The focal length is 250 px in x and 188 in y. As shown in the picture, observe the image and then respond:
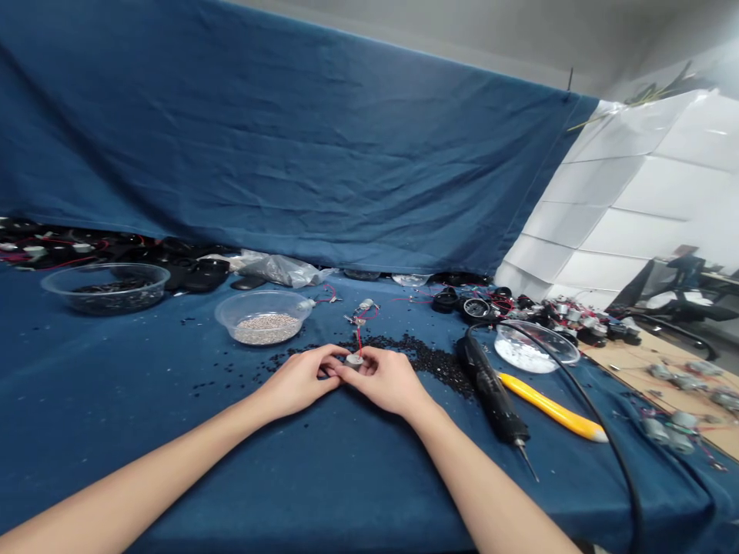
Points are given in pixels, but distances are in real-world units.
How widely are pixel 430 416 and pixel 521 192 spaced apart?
70.2 cm

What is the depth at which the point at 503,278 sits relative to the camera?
0.808 metres

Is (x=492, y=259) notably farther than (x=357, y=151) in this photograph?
Yes

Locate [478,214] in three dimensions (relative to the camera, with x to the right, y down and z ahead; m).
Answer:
(0.296, -0.224, 0.647)

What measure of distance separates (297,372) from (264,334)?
0.478 ft

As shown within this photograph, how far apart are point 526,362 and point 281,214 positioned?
2.261 ft

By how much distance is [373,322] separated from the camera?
0.501 meters

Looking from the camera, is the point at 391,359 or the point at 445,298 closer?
the point at 391,359

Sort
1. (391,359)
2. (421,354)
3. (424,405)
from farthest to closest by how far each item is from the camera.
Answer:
(421,354)
(391,359)
(424,405)

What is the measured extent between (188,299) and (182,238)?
27.2 centimetres

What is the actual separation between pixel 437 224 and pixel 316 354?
1.740 feet

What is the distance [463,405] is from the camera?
335mm

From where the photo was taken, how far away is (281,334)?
0.410m

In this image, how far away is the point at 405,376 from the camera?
29.9 cm

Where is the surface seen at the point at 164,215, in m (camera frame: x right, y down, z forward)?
(-0.484, -0.193, 0.615)

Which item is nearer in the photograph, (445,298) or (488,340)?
(488,340)

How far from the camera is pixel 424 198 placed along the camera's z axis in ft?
2.042

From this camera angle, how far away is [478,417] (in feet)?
1.039

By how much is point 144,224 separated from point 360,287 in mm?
558

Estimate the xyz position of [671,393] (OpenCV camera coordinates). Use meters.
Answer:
(0.530, 0.272, 0.397)

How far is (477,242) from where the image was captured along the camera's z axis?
2.268 feet

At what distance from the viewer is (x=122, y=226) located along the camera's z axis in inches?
24.03

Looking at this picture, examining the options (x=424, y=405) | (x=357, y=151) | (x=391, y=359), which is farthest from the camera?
(x=357, y=151)
